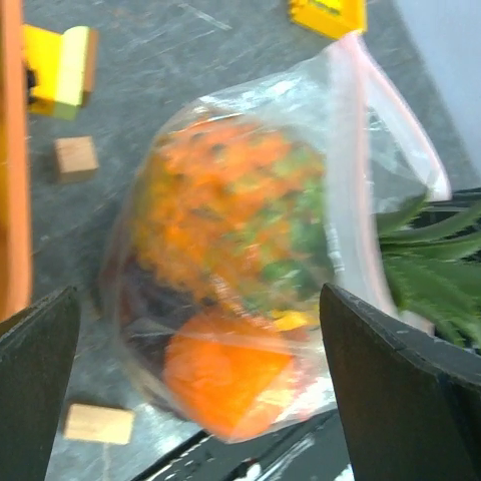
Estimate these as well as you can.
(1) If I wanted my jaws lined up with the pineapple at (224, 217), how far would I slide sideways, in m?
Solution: Roughly 0.012 meters to the right.
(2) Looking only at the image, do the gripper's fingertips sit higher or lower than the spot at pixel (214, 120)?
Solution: The gripper's fingertips are lower in the image.
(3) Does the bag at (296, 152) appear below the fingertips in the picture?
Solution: No.
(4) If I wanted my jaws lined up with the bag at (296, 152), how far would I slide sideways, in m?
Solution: Roughly 0.045 meters to the right.
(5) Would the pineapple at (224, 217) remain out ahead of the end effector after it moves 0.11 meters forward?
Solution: no
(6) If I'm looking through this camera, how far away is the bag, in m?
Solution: It's 0.202 meters away.
